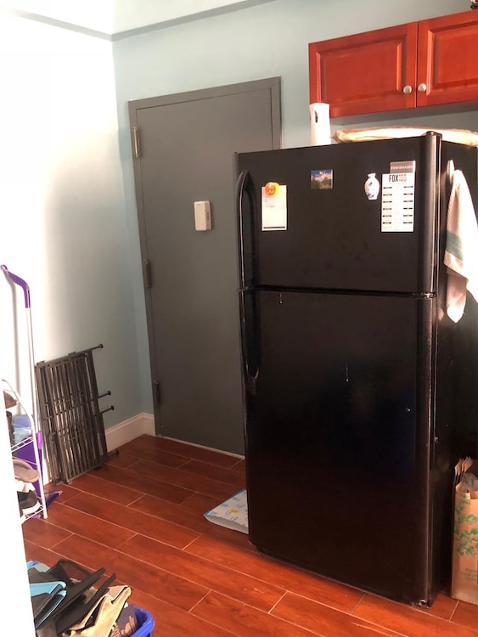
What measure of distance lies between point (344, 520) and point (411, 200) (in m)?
1.19

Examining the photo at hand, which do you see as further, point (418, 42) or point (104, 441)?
point (104, 441)

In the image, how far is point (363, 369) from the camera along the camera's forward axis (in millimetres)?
2067

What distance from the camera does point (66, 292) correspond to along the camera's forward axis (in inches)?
130

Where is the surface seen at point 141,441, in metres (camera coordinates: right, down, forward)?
(-0.63, 0.79, 3.74)

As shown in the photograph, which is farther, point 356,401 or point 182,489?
point 182,489

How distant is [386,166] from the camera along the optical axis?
75.3 inches

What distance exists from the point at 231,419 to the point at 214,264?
2.98ft

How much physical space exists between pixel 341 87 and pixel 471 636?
208 centimetres

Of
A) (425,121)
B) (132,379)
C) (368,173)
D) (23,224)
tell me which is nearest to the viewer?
(368,173)

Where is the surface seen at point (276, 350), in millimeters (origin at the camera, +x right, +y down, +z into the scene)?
(144, 123, 2253)

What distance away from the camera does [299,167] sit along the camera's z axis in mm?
2086

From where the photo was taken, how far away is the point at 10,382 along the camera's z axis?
2.91 meters

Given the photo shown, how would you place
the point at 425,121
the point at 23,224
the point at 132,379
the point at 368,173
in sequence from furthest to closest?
the point at 132,379 → the point at 23,224 → the point at 425,121 → the point at 368,173

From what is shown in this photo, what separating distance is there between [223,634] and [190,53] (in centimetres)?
276

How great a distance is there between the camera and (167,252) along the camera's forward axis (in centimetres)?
345

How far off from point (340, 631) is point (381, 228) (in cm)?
141

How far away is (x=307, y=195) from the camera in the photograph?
6.82 feet

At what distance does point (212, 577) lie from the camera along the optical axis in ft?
7.78

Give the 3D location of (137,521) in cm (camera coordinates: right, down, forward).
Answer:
(-49, 98, 281)

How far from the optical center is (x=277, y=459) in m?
2.33

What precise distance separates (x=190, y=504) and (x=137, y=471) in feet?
1.72

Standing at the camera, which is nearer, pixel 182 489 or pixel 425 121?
pixel 425 121
